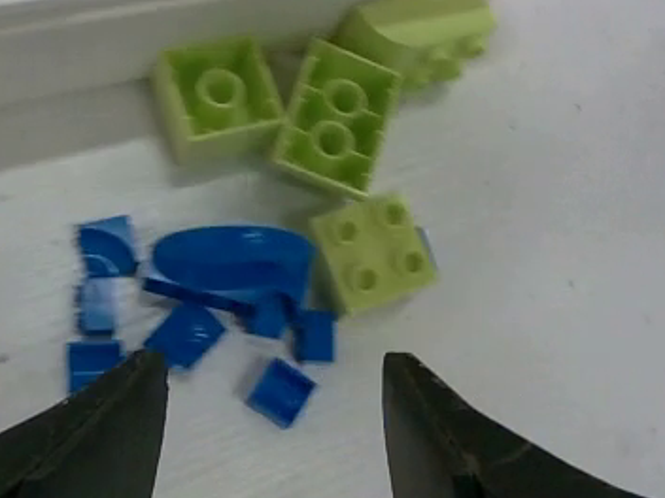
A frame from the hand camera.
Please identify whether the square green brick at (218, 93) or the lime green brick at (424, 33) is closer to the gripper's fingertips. The square green brick
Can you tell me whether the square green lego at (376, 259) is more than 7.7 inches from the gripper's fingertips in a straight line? Nope
